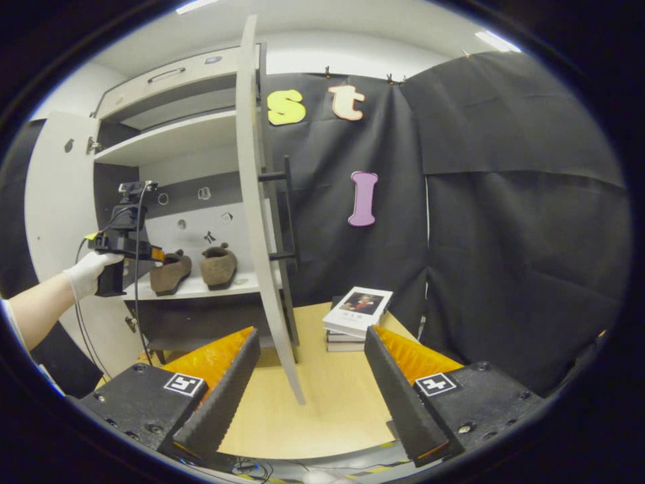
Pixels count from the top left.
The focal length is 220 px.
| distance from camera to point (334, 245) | 41 inches |
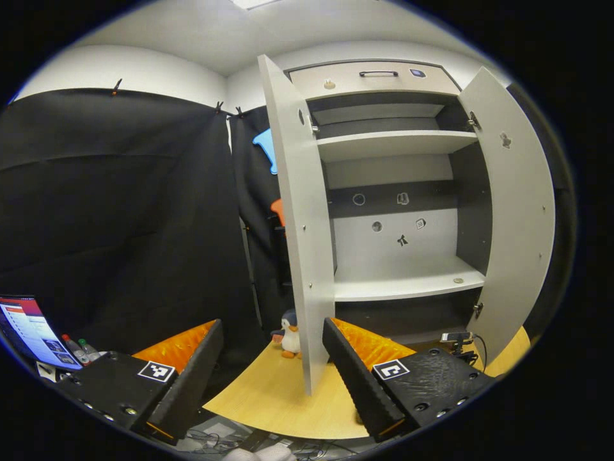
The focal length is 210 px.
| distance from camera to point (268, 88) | 9 inches |
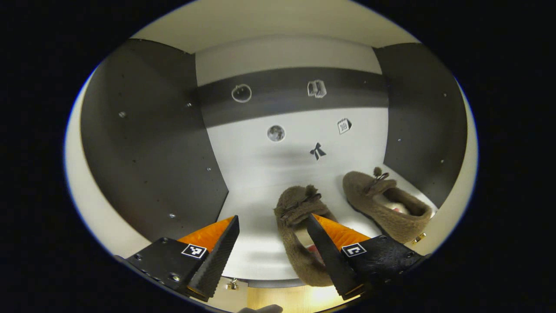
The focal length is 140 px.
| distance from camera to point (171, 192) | 6 inches |
